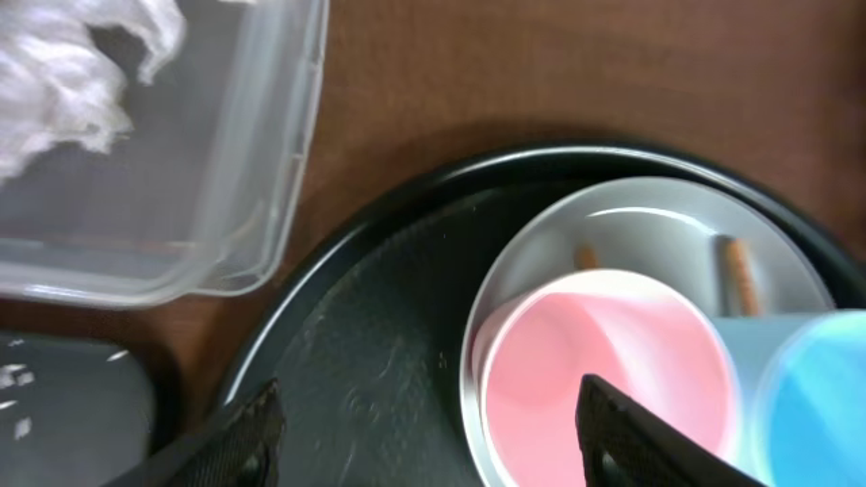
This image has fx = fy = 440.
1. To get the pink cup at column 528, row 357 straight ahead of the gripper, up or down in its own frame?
down
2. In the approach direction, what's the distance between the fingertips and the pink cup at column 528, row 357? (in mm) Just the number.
93
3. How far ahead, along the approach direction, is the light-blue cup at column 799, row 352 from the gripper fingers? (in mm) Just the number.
43
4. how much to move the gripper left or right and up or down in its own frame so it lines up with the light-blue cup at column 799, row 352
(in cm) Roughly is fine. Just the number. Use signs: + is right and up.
[12, -2]
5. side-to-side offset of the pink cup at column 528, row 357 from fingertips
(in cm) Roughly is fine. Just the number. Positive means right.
5
